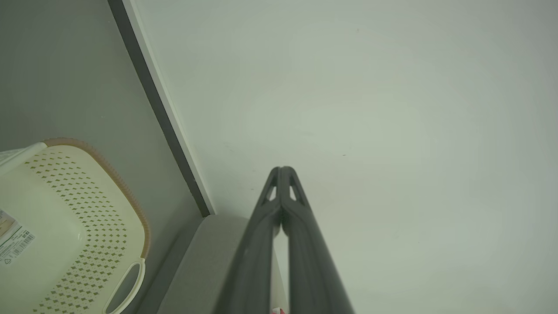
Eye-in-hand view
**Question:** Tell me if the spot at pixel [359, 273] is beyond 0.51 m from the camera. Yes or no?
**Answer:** yes

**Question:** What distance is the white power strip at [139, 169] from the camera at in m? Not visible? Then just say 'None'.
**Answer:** None

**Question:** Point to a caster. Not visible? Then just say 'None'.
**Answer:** None

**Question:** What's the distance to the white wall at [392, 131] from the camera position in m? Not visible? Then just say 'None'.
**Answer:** ~0.635 m

